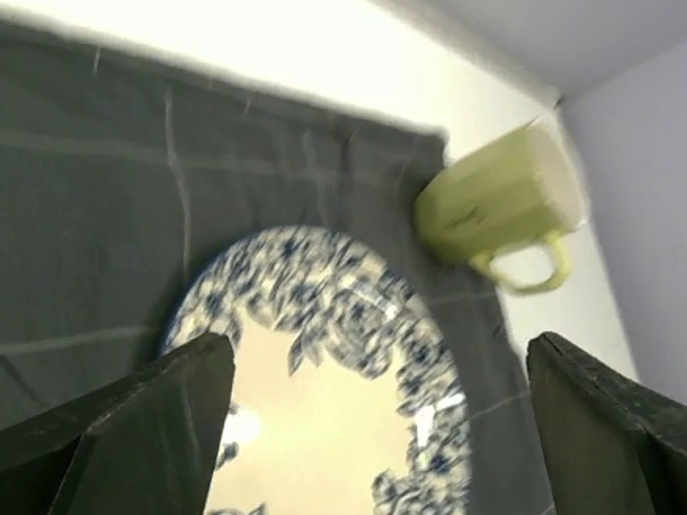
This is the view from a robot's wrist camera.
Tell which is farther away: the surface at column 508, row 24 or the surface at column 74, row 179. the surface at column 508, row 24
Which is the more faraway one, the surface at column 598, row 396 or the surface at column 309, row 126? the surface at column 309, row 126
Tell me the distance between the surface at column 508, row 24 and the surface at column 74, row 179. ~54.4 cm
